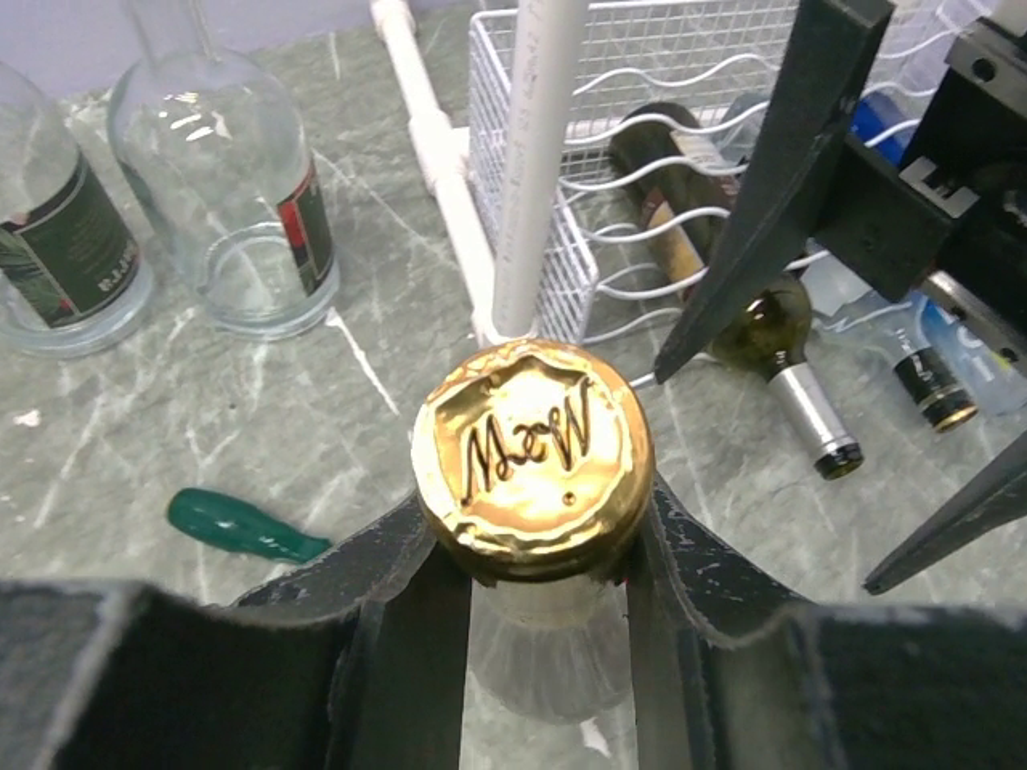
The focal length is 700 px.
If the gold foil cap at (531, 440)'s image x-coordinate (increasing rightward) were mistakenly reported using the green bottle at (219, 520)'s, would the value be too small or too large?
too small
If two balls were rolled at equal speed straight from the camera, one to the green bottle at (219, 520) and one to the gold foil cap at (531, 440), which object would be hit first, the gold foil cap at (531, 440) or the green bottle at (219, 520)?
the gold foil cap
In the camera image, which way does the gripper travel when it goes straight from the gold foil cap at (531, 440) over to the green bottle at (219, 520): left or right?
left
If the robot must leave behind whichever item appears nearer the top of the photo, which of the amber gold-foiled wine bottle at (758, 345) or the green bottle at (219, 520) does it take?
the green bottle
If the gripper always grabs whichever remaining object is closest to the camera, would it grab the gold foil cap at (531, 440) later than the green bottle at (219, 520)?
no
